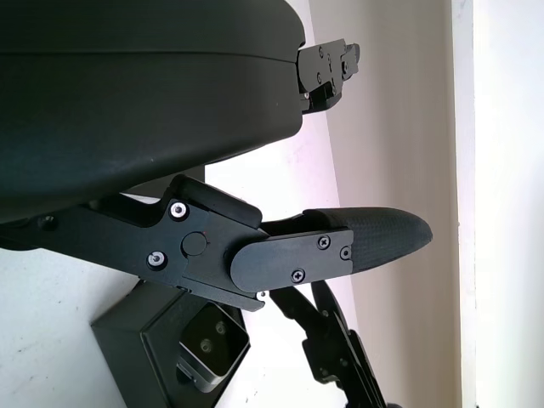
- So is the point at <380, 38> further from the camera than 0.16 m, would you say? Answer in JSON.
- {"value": true}
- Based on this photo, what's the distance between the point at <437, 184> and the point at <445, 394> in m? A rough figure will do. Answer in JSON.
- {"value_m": 0.37}
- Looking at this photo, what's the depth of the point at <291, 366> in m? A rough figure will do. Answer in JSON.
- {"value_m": 0.35}
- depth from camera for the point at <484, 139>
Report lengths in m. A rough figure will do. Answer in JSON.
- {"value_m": 0.39}
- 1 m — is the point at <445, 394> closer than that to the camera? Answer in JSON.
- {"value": true}
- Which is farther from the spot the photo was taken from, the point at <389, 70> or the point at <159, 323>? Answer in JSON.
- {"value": "point at <389, 70>"}
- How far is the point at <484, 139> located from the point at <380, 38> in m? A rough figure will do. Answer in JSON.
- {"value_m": 0.17}
